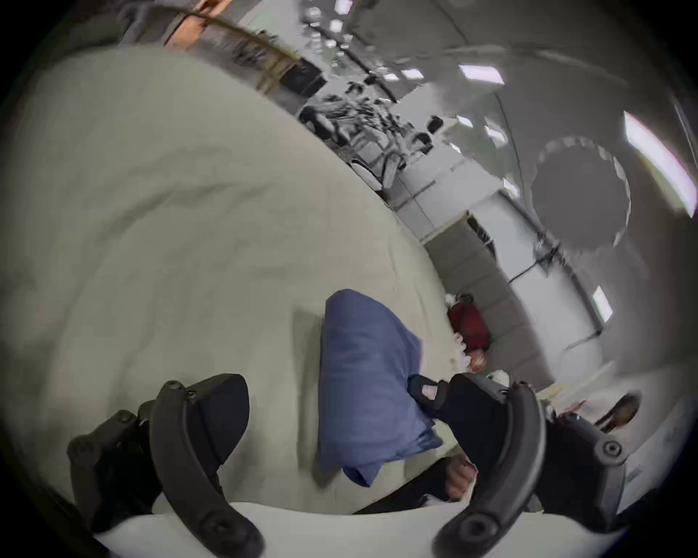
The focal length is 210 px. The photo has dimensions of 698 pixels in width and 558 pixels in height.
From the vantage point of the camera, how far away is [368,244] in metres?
0.441

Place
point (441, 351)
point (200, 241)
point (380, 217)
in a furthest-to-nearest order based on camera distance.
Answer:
point (380, 217) → point (441, 351) → point (200, 241)

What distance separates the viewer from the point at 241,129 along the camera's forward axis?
0.857ft

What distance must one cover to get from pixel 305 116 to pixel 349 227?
11.683 feet

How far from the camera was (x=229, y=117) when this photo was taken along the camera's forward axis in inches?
9.92

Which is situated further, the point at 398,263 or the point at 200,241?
the point at 398,263

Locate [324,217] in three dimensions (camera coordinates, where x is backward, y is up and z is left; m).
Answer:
(-0.333, 0.104, 0.042)

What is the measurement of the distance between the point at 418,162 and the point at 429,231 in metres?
1.929

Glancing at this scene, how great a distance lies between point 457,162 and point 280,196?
383.3 centimetres

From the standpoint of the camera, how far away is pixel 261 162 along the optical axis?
26.3cm

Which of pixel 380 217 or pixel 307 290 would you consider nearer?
pixel 307 290

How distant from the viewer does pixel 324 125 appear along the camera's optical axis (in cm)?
281.4

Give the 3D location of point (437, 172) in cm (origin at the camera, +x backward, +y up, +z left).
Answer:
(-315.5, 190.8, -156.5)

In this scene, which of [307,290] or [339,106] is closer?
[307,290]

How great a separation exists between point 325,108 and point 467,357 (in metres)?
3.959

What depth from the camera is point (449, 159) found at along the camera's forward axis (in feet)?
10.053

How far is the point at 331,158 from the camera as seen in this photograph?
615 mm

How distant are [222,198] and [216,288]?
0.332ft

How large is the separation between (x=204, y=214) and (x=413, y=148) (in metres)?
2.603

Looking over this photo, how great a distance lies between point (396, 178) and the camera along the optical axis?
12.761 ft

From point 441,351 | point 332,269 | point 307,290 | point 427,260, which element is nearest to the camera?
point 307,290

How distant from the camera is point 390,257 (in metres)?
0.527

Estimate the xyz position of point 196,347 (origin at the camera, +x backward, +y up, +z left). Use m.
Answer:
(-0.097, -0.041, 0.091)
